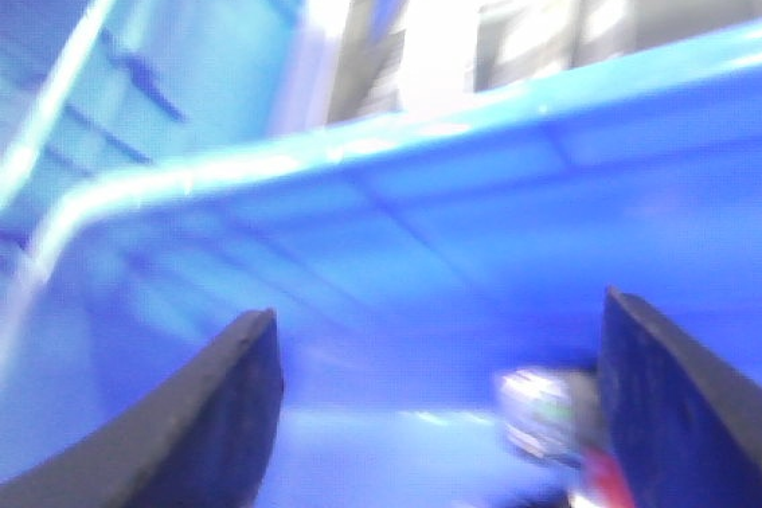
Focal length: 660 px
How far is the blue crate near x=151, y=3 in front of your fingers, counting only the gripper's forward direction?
31.0 centimetres
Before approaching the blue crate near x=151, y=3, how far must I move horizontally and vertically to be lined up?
17.0 centimetres left, then 2.4 centimetres up
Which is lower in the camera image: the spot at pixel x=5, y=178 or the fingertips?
the fingertips
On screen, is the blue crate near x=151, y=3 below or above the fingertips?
above
